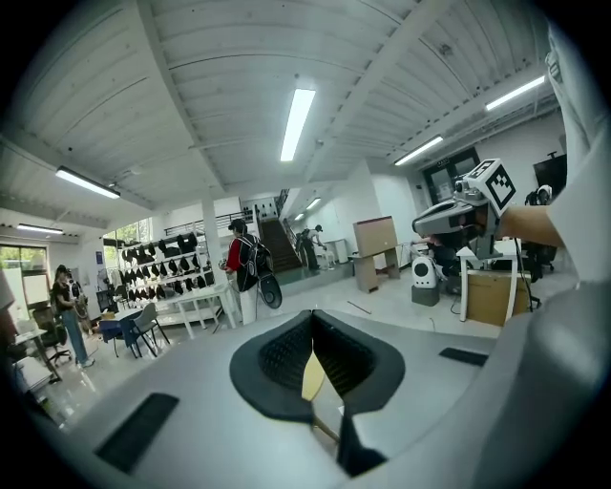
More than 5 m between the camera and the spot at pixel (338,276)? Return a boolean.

False

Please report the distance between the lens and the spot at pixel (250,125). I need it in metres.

1.55 m.

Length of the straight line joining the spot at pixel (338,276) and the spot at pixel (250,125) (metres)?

3.69 m.

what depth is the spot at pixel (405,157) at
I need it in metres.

2.43 m.

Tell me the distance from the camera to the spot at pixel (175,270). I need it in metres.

2.14 m.

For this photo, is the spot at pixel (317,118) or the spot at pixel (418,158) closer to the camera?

The spot at pixel (317,118).

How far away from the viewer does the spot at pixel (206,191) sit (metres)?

2.81 m.

